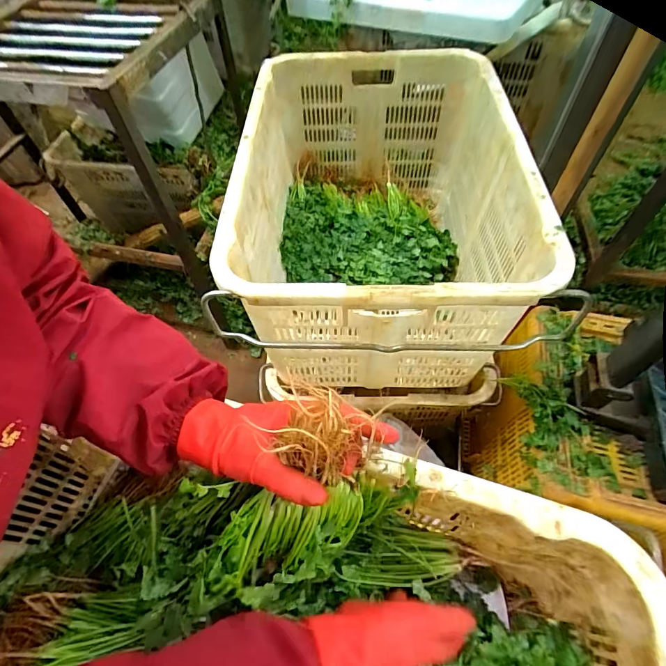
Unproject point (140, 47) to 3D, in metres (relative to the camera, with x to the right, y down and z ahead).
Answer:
(-0.332, -0.491, 0.674)

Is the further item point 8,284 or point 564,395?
point 564,395

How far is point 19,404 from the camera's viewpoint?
23.9 cm

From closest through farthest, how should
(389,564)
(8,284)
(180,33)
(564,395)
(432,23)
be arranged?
1. (8,284)
2. (389,564)
3. (564,395)
4. (180,33)
5. (432,23)

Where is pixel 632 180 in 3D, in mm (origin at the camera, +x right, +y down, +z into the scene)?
(1389, -705, 1813)

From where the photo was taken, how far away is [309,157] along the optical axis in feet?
3.190

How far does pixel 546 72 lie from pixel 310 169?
2.195 feet

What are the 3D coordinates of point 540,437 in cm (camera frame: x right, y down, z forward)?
(34.1, 17.3, 64.5)

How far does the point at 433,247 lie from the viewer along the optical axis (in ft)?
2.925

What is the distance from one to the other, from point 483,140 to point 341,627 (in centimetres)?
81.0

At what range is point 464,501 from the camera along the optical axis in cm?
36.3

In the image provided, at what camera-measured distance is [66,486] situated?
1.727 ft

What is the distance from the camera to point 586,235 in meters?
1.083

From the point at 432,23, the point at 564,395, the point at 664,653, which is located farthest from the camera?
the point at 432,23

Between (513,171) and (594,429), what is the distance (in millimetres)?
458

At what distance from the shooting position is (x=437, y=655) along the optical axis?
1.169 ft

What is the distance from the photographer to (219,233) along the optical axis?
534 millimetres

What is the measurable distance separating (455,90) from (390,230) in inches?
12.25

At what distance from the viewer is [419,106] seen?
0.894 metres

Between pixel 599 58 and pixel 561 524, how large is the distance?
727 millimetres

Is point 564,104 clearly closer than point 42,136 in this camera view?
Yes

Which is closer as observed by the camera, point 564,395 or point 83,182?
point 564,395

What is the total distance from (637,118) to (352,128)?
2017 millimetres
